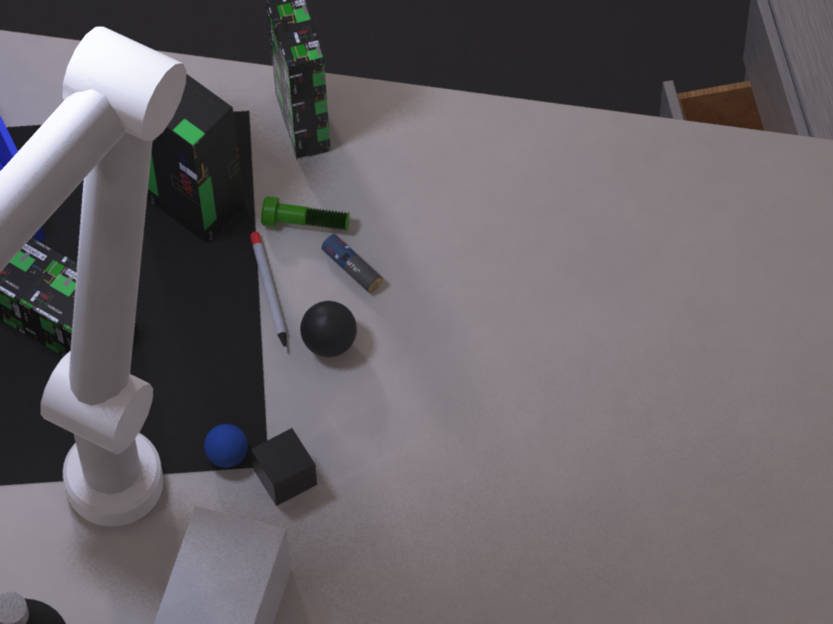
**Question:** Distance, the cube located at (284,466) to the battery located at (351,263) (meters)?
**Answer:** 0.25 metres

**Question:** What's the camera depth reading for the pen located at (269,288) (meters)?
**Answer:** 3.37 metres

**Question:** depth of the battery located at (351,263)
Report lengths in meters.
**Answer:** 3.37 metres

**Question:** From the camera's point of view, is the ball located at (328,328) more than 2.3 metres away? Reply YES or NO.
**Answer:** YES

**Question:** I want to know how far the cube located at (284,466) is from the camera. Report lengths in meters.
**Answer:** 3.23 metres

